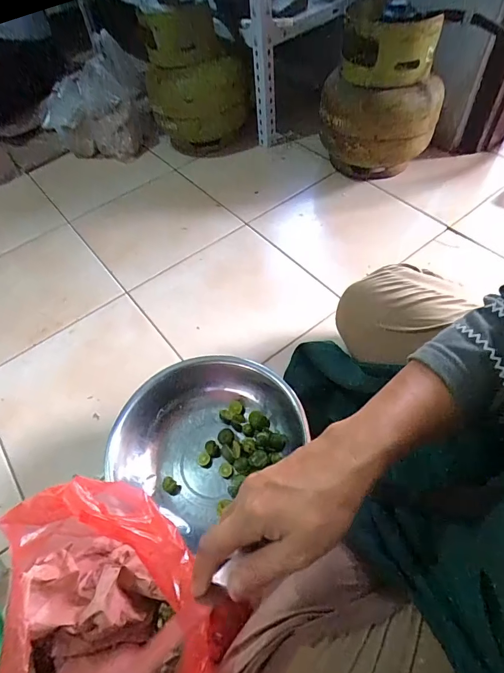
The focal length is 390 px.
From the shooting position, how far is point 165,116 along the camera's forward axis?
1.00m

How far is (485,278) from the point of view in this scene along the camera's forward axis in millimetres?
737

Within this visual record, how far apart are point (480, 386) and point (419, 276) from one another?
0.27 metres

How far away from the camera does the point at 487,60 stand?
2.378 ft

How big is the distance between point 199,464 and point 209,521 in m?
0.07

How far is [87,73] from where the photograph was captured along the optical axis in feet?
3.17

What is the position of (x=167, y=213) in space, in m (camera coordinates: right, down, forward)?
(-0.187, -0.270, 0.866)

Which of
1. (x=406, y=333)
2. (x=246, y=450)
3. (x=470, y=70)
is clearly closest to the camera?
(x=406, y=333)

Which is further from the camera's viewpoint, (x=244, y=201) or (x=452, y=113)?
(x=244, y=201)

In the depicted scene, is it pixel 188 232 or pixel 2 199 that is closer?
pixel 188 232

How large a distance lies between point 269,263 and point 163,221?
261 millimetres

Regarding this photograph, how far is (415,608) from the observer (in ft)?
1.11

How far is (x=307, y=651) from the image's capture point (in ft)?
1.10

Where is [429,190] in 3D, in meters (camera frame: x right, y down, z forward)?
(0.389, -0.320, 0.864)

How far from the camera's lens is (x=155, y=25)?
86.0 centimetres

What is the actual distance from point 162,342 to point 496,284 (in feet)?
2.04

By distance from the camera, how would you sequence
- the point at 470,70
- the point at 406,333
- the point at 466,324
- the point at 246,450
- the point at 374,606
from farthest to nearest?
the point at 470,70 > the point at 246,450 > the point at 406,333 > the point at 374,606 > the point at 466,324

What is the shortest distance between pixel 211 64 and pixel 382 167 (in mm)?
452

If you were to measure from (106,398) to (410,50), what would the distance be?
771 mm

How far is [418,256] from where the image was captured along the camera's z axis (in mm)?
758

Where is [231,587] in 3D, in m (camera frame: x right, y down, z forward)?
(-0.013, 0.166, 0.260)

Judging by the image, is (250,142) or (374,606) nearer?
(374,606)

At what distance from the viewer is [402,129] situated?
0.76 metres
